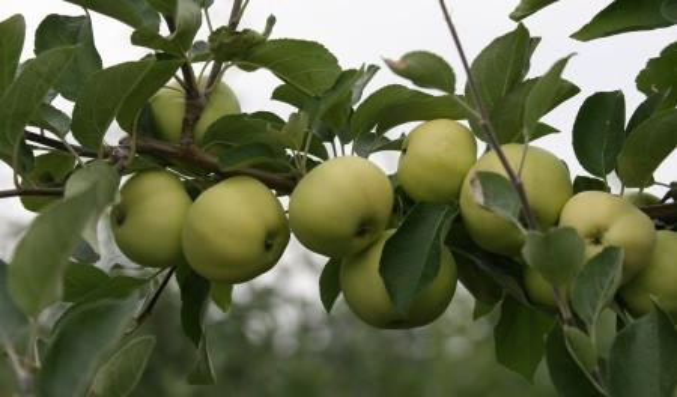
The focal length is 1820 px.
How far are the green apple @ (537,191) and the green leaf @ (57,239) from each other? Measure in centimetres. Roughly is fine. around 35cm
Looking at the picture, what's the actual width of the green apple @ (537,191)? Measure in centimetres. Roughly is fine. around 7cm
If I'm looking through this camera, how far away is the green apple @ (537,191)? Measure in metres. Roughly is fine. around 1.11m
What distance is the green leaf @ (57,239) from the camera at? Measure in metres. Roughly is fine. around 0.88m
